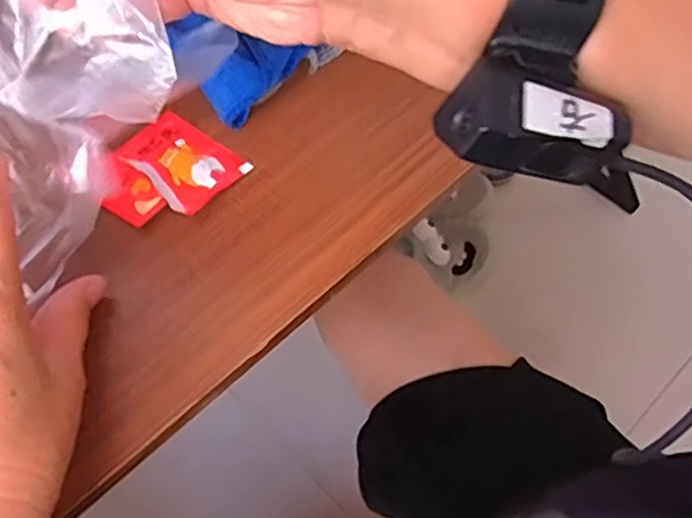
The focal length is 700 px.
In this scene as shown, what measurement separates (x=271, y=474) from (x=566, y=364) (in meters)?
0.456

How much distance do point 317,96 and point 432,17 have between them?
0.114m

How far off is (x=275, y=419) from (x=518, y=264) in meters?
0.413

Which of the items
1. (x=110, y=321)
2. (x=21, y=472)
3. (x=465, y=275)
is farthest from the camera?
(x=465, y=275)

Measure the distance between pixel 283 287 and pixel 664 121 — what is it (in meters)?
0.174

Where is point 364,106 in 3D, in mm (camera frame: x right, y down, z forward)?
(9, -76, 346)

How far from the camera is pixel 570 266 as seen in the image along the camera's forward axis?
97.6cm

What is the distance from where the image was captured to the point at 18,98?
261 millimetres

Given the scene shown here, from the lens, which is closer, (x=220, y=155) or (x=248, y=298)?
(x=248, y=298)

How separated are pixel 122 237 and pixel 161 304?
0.044m

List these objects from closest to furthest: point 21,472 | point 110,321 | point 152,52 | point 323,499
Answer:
point 21,472
point 152,52
point 110,321
point 323,499

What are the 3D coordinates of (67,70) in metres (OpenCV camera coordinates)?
(-0.105, -0.071, 0.256)

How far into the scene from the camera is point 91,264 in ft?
1.052

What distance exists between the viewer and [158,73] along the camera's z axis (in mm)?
256

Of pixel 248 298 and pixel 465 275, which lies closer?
pixel 248 298

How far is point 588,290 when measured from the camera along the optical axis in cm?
98.4

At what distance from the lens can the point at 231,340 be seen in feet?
1.003

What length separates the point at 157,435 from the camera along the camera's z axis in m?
0.283

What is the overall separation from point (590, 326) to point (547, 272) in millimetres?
99

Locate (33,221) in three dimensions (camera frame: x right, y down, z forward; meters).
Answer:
(-0.144, -0.017, 0.313)

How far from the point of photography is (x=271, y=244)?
1.080 ft

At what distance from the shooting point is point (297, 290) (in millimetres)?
318

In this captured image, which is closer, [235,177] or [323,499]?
[235,177]
